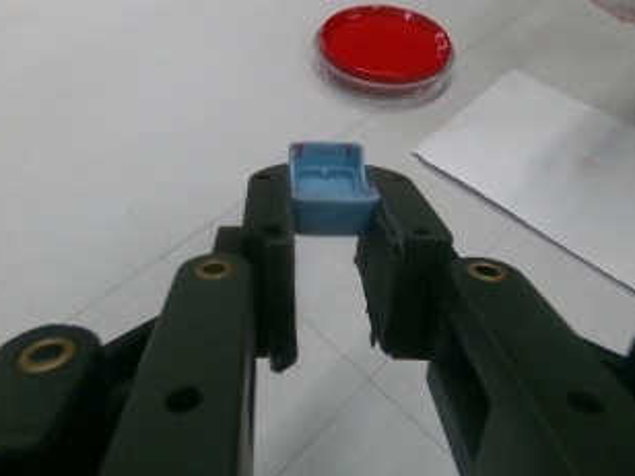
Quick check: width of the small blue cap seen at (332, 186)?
2.0 cm.

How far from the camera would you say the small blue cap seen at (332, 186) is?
11.0 cm.

